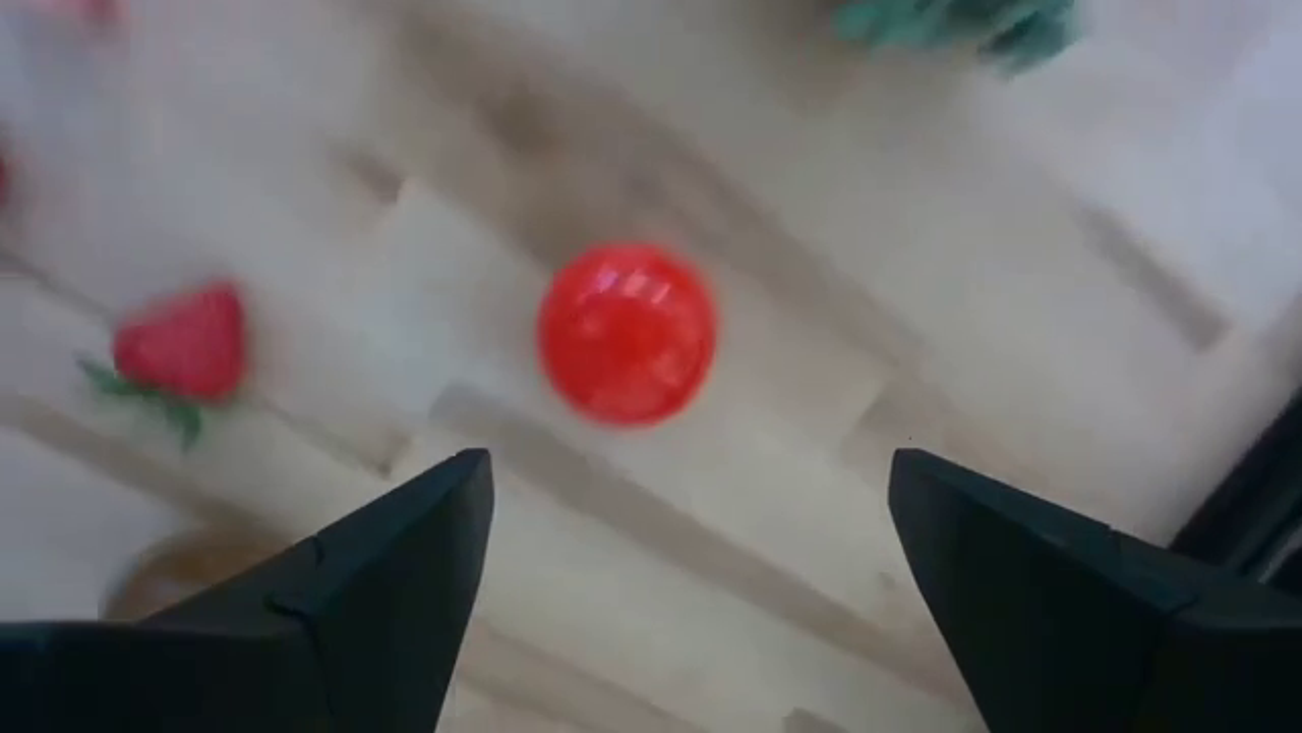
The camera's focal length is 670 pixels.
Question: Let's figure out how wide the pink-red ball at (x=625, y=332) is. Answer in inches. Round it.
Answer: 2

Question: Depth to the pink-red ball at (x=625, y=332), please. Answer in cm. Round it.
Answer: 18

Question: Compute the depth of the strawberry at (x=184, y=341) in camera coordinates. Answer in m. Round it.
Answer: 0.18

